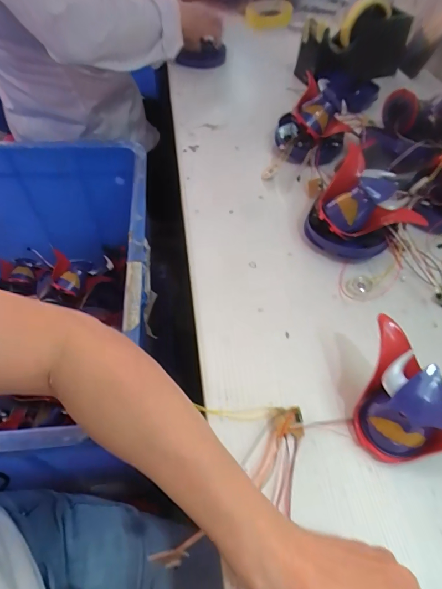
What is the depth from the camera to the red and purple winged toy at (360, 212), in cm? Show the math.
Edge pixels: (347, 146), (427, 226)
Actual size parallel to the image plane ≈ 13.5 cm
Size in pixels = √((427 − 347)² + (226 − 146)²) = 113 px
Focal length ≈ 350 px
Distance from the camera = focal length × actual size ÷ size in pixels = 350 × 13.5 ÷ 113 = 41.8 cm
